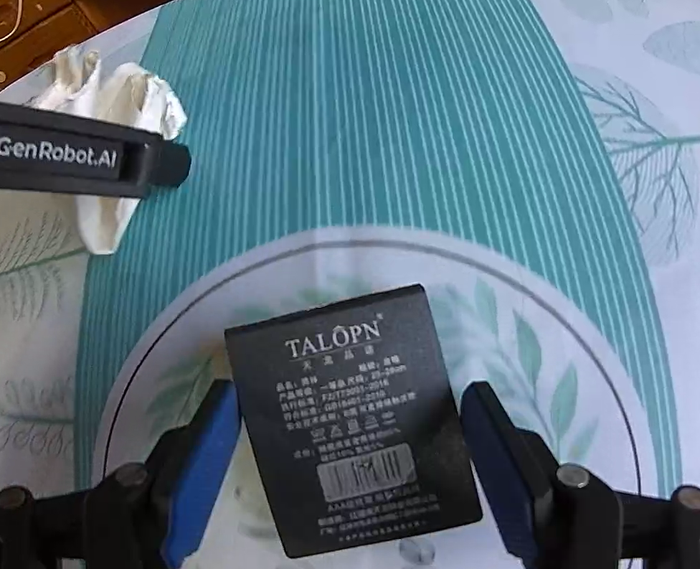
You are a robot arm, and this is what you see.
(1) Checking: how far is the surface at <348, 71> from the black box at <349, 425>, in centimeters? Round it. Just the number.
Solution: 15
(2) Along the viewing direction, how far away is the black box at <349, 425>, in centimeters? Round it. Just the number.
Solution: 12
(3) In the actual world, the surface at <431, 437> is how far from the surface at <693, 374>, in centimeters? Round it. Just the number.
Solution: 10
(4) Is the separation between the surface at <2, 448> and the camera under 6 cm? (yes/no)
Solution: No.
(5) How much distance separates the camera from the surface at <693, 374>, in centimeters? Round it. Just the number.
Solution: 12
